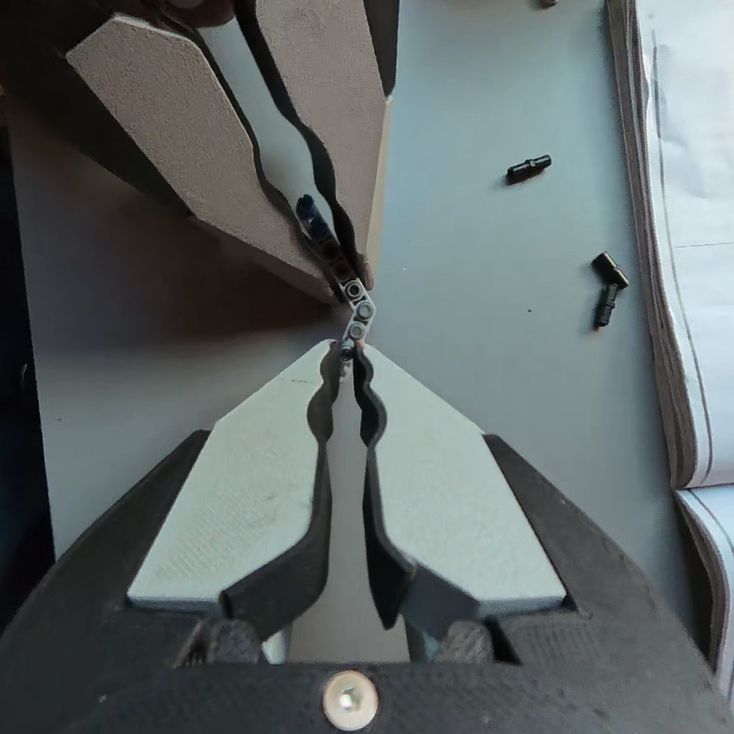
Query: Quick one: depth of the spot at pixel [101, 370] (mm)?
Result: 167 mm
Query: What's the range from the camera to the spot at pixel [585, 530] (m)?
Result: 0.075 m
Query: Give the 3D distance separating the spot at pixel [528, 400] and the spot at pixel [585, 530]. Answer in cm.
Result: 10.7 cm
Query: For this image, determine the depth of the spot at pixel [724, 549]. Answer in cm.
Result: 16.0 cm
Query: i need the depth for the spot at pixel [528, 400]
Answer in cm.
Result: 17.8 cm
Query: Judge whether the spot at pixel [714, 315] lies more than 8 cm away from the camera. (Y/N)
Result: Y
